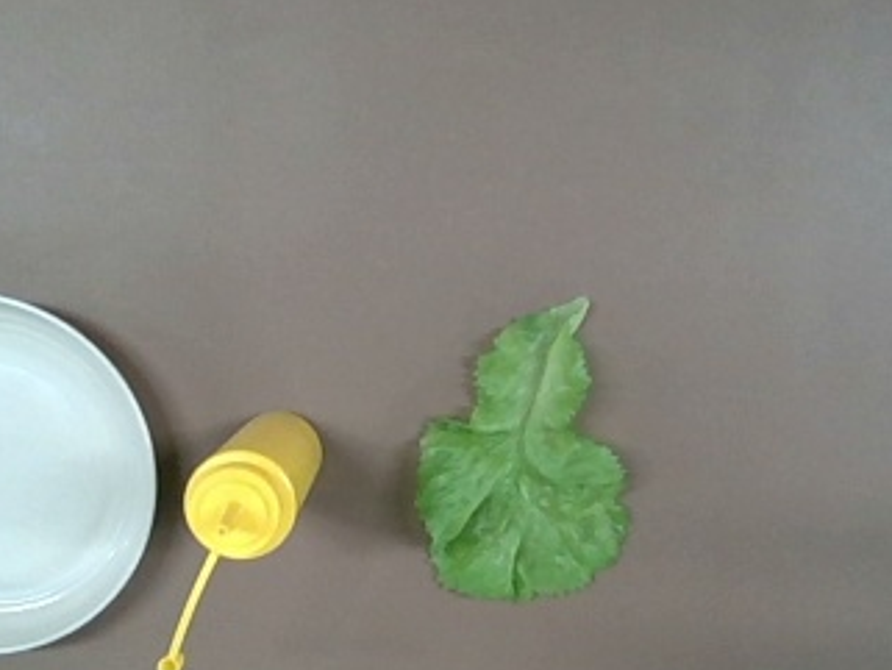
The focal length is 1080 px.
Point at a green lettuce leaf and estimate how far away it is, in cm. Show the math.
Position in the image: (526, 471)
Edges: (490, 343), (544, 596)
Span in the image = sqrt((544 - 490)**2 + (596 - 343)**2) = 259 px
Physical span ~ 14.3 cm
Distance from the camera = focal length * physical span / span in the image = 1080 * 14.3 / 259 = 59.6 cm
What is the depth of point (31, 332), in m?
0.575
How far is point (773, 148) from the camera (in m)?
0.570
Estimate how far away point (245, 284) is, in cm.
58.4
